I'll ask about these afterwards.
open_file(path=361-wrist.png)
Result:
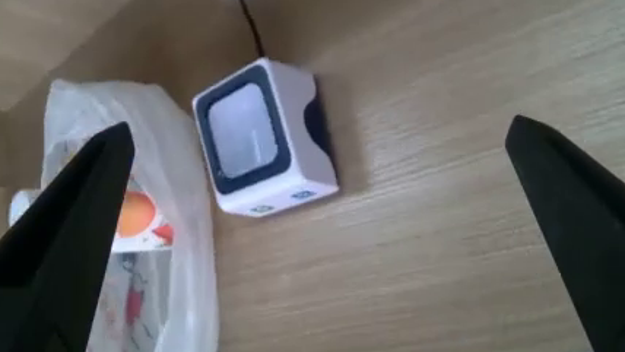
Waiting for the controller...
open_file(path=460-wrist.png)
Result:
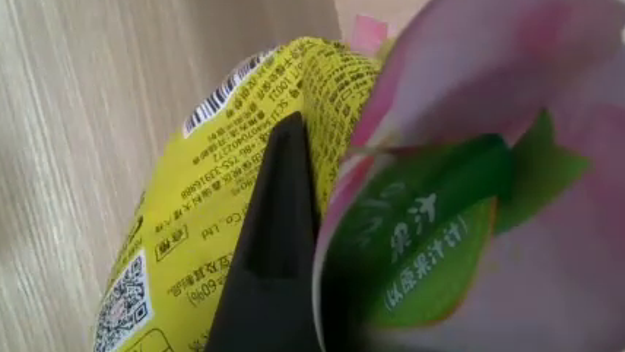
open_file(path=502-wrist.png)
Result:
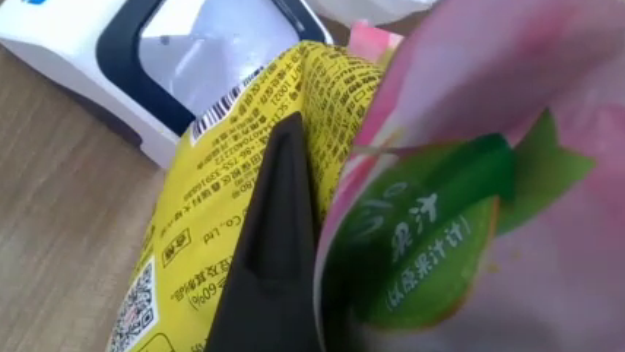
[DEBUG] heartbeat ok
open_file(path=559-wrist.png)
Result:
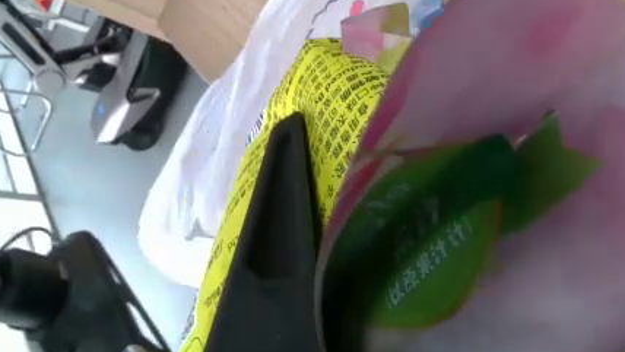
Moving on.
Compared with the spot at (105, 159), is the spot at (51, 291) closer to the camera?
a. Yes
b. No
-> a
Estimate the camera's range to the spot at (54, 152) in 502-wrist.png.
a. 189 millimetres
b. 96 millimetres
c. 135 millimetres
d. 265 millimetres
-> a
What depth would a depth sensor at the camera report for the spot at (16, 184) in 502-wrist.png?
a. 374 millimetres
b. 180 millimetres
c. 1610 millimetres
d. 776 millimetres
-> b
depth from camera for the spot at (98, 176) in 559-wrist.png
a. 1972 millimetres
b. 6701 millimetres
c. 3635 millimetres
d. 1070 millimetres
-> a
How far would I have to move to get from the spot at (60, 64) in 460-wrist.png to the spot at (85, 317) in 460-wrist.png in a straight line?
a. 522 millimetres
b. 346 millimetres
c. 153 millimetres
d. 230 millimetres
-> c
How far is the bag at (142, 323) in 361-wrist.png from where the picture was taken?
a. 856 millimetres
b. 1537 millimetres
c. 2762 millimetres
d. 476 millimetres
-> d
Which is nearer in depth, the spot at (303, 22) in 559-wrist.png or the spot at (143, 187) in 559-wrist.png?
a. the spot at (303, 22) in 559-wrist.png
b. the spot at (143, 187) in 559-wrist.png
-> a
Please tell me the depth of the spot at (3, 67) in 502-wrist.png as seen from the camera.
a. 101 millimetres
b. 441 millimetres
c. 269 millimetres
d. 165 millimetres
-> d
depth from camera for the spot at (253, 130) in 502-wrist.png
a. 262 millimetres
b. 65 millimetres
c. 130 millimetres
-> c
